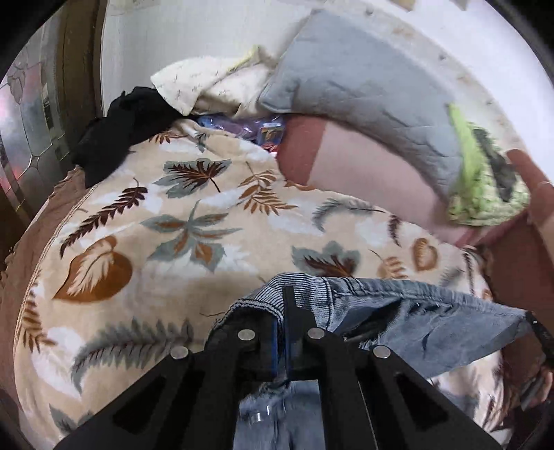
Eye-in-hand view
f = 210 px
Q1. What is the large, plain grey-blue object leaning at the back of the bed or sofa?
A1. It is a pillow or cushion.

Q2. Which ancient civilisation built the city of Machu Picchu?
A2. The Inca civilisation built Machu Picchu.

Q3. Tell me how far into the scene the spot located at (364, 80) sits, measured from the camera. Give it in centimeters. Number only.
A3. 36.1

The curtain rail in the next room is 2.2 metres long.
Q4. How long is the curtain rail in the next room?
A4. 2.2 metres.

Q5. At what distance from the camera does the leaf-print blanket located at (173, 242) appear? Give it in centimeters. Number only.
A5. 32.0

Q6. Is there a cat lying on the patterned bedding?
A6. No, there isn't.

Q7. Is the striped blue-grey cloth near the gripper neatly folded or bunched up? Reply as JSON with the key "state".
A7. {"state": "bunched up"}

